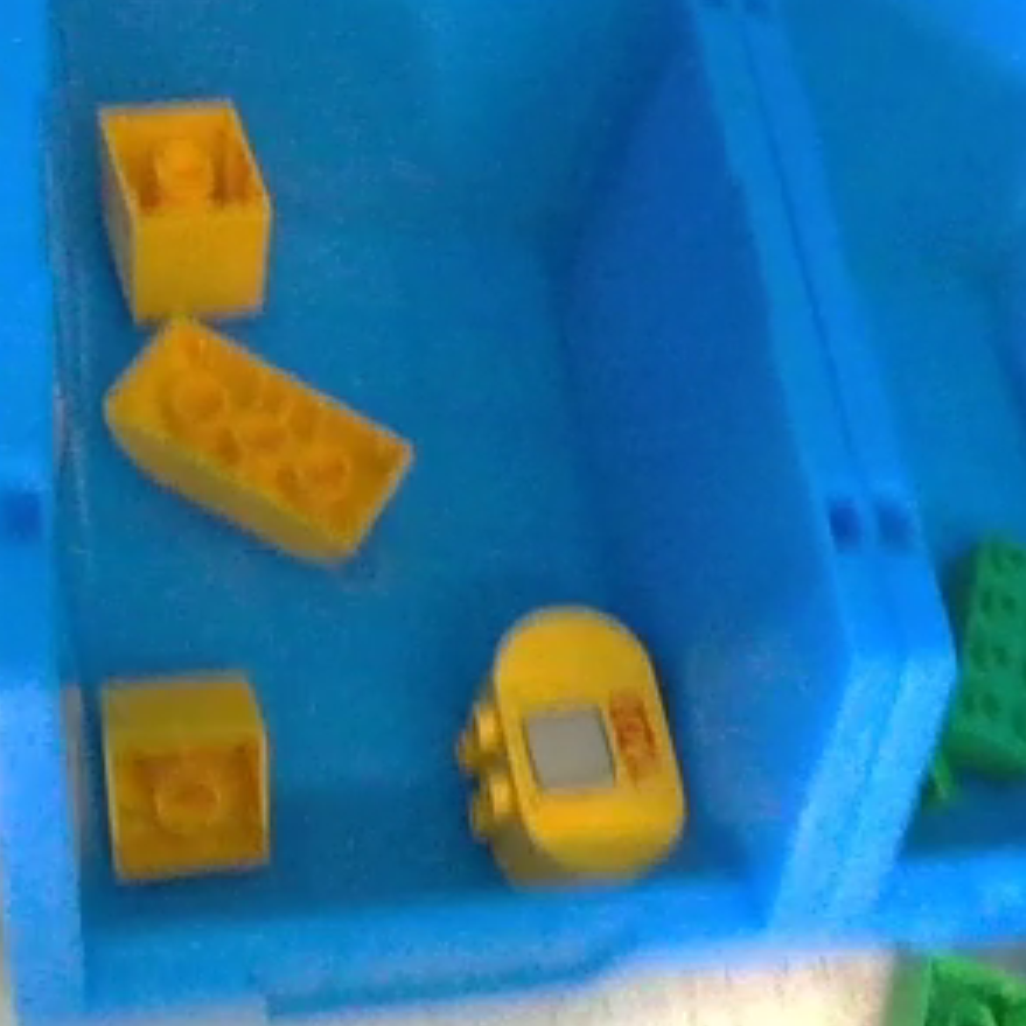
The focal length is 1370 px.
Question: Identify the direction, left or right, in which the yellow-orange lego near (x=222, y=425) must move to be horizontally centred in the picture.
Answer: Right

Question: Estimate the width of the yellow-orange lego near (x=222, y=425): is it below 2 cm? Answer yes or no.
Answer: No

